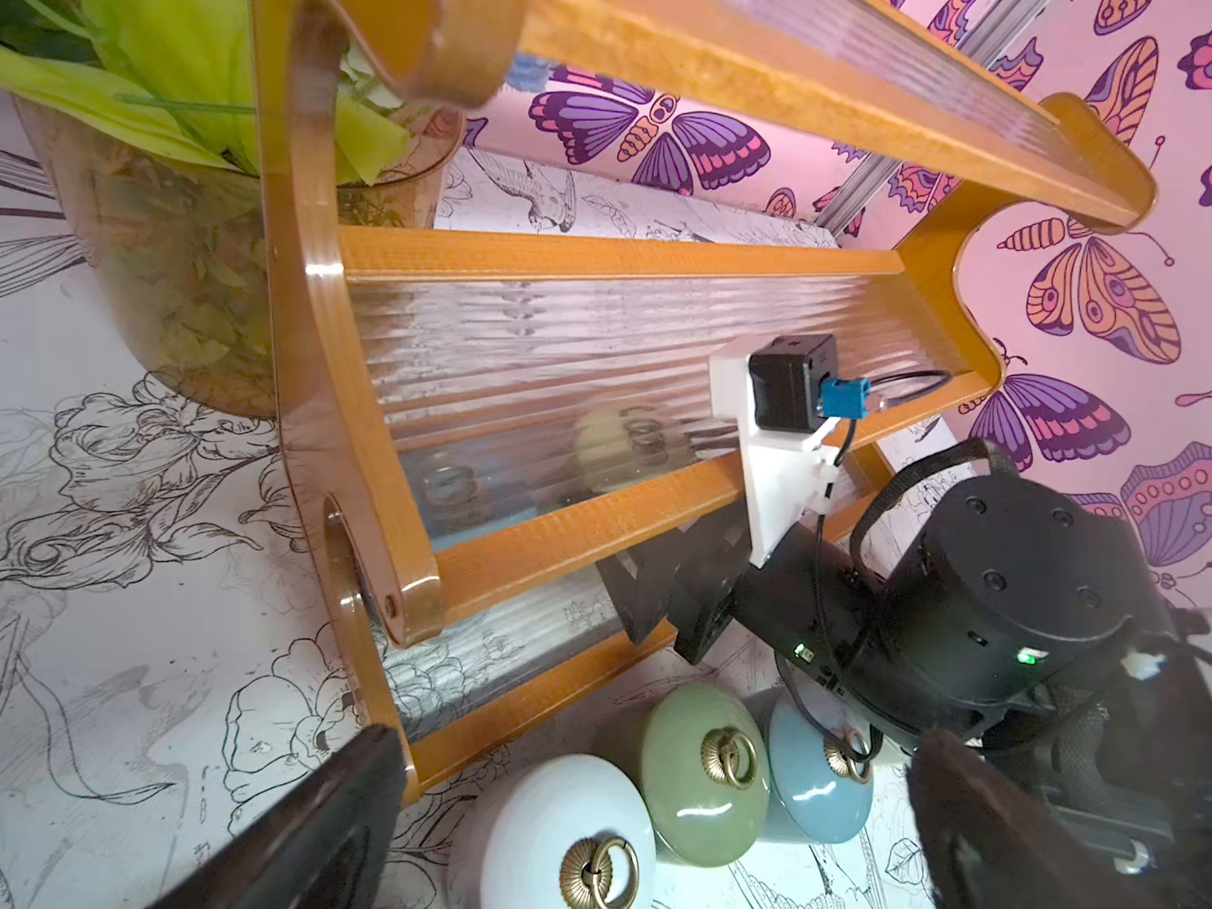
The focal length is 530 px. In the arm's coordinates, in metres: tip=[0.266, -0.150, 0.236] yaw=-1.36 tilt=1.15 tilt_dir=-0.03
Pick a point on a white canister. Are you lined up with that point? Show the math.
White canister: at (552, 857)
Going straight down, the gripper lands at: (438, 824)
Gap right in the picture: about 0.032 m
Gap up in the picture: about -0.013 m
Picture right, in the arm's axes = (cos(yaw), sin(yaw)) = (cos(-1.36), sin(-1.36)) = (0.209, -0.978)
Picture up, in the arm's axes = (-sin(yaw), cos(yaw)) = (0.978, 0.209)
Move = gap right * picture right + gap up * picture up = 0.032 * (0.209, -0.978) + (-0.013) * (0.978, 0.209) = (-0.006, -0.034) m
New position = tip + move = (0.266, -0.150) + (-0.006, -0.034) = (0.260, -0.184) m
Length of the move = sqrt((-0.006)^2 + (-0.034)^2) = 0.035 m
Lined up (within 0.02 m)? 0.035 >= 0.02, so no
